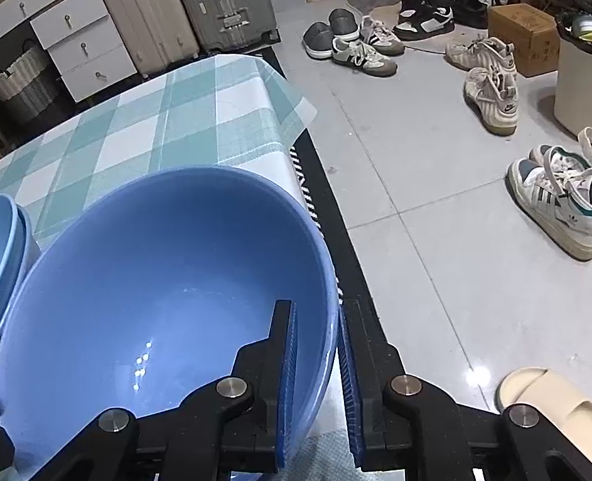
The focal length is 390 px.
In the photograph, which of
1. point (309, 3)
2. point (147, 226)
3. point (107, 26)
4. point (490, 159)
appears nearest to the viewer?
point (147, 226)

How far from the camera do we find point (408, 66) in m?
1.320

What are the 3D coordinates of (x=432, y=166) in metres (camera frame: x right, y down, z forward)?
(0.371, -0.200, 0.983)

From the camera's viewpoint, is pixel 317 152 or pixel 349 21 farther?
pixel 349 21

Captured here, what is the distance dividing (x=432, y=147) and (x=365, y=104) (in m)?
0.319

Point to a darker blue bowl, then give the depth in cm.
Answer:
(171, 286), 21.7 cm

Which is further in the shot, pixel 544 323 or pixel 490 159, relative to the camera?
pixel 490 159

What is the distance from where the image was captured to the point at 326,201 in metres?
0.991

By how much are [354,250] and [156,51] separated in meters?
1.439

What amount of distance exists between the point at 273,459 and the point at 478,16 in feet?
6.026

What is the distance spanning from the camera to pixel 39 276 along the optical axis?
0.167 metres

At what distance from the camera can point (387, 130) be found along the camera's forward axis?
3.658ft

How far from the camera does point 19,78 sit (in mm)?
1473

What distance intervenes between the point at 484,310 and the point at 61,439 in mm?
757

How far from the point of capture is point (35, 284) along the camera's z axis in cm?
16.4

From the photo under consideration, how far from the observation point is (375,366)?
8.6 centimetres

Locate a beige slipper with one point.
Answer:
(560, 412)

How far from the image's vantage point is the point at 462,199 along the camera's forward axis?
2.921 feet

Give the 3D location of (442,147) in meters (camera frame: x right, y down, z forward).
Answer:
(0.417, -0.263, 1.015)
